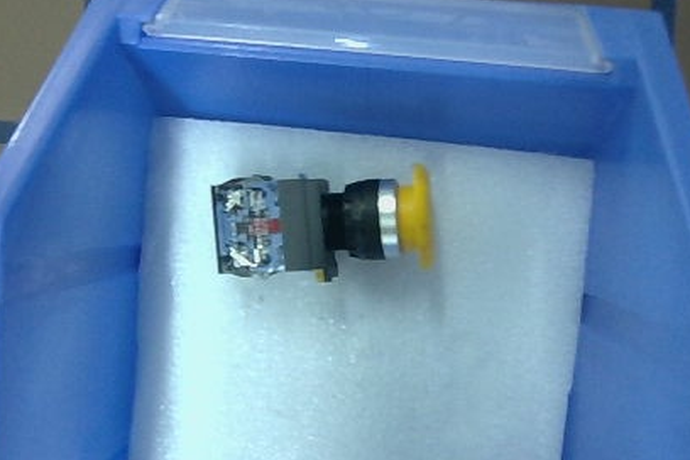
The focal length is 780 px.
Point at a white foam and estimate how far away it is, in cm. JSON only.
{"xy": [347, 438], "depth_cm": 30.6}
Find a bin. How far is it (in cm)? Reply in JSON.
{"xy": [558, 80], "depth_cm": 26.4}
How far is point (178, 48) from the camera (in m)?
0.27
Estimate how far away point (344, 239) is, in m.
0.28
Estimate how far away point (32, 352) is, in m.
0.23
